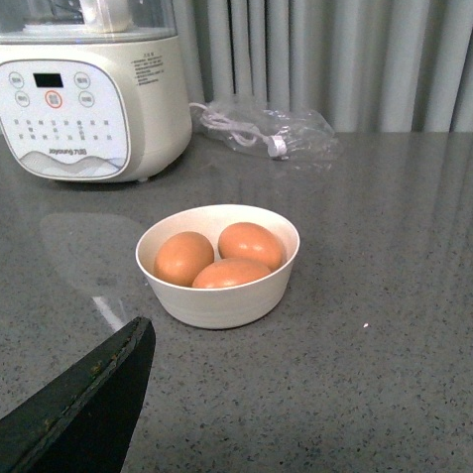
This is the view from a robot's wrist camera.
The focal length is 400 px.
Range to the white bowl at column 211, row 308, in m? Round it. roughly 0.25 m
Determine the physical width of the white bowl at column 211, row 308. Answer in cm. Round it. roughly 10 cm
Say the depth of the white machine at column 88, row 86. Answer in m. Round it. roughly 0.40 m
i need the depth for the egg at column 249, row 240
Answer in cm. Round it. roughly 30 cm
